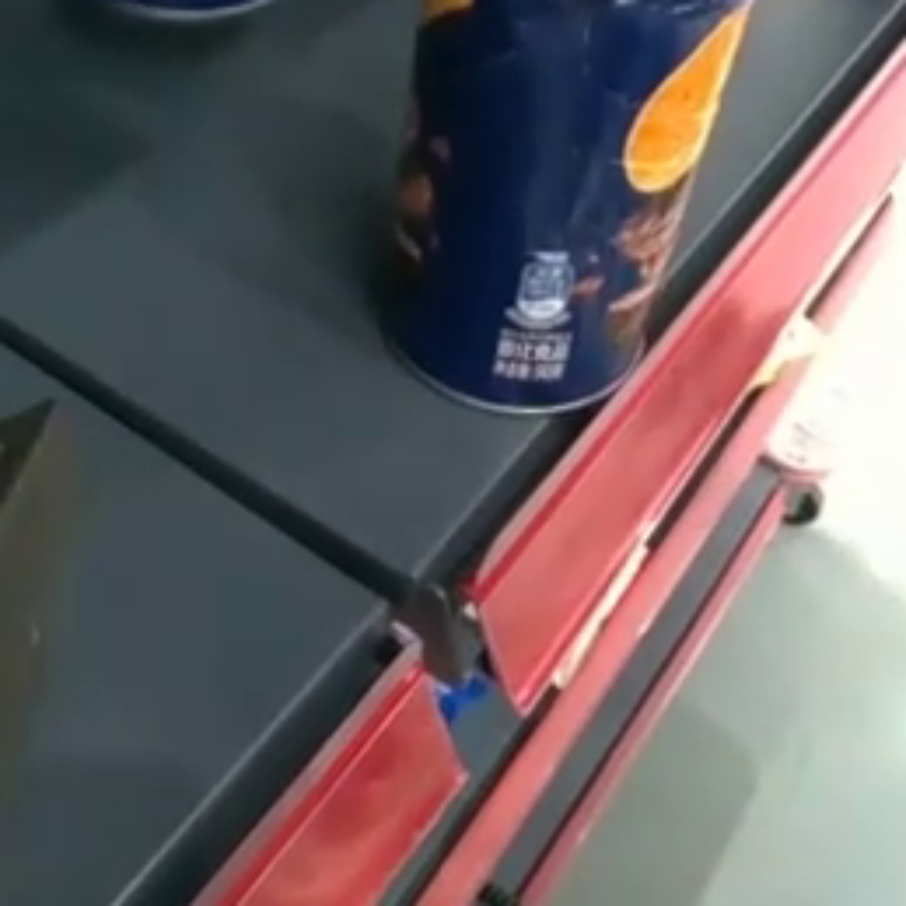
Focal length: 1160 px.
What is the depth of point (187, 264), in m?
0.291
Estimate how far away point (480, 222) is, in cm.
24.0
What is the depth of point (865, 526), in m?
1.466
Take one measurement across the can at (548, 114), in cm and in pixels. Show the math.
Actual size ≈ 6.0 cm
Opposite edges: (414, 92), (704, 140)
Apparent size = √((704 - 414)² + (140 - 92)²) = 294 px
